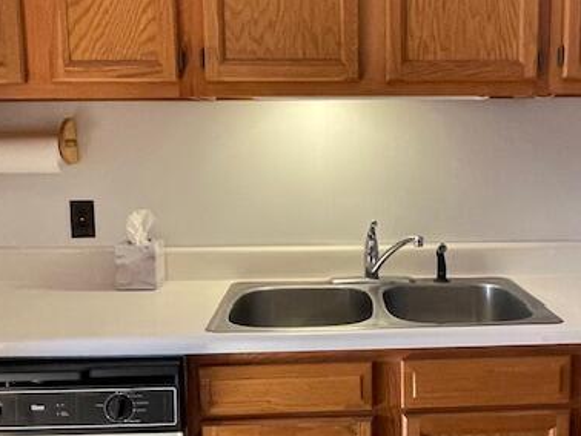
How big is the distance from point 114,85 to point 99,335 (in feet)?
2.04

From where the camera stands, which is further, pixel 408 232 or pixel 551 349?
pixel 408 232

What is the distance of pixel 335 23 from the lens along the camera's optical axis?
1.67m

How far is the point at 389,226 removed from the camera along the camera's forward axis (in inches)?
79.7

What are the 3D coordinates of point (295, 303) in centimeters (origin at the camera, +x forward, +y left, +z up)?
(194, -2, -24)

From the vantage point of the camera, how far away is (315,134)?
6.60 ft

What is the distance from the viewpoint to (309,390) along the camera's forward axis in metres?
1.47

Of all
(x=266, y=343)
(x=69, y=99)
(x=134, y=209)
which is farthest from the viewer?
(x=134, y=209)

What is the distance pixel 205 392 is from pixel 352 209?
0.77 m

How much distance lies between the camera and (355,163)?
2012 millimetres

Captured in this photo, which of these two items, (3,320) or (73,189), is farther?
(73,189)

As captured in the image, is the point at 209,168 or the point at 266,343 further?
the point at 209,168

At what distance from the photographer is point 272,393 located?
148 centimetres

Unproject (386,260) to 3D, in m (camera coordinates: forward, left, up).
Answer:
(1.95, -0.28, -0.12)

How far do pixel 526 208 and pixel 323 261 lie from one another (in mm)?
635

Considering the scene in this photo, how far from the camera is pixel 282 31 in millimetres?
1680

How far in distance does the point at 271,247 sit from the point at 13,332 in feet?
2.44

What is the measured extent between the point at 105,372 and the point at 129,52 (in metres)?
0.77

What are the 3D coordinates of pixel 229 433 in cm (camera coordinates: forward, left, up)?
(148, 13, -47)

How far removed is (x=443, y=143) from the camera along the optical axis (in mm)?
1995

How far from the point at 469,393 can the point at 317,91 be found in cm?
81

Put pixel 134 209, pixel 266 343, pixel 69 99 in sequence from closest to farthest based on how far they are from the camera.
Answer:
pixel 266 343
pixel 69 99
pixel 134 209

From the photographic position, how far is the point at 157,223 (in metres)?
2.06
